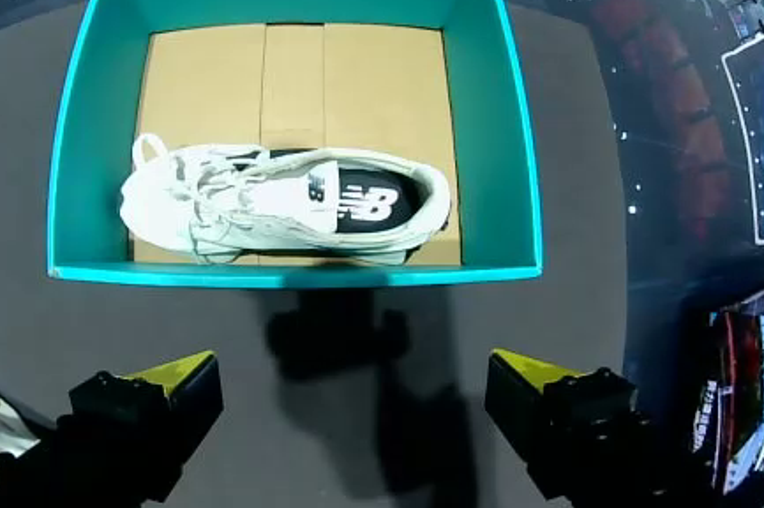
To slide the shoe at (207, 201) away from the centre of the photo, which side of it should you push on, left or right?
right
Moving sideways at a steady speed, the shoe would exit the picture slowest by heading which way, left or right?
right
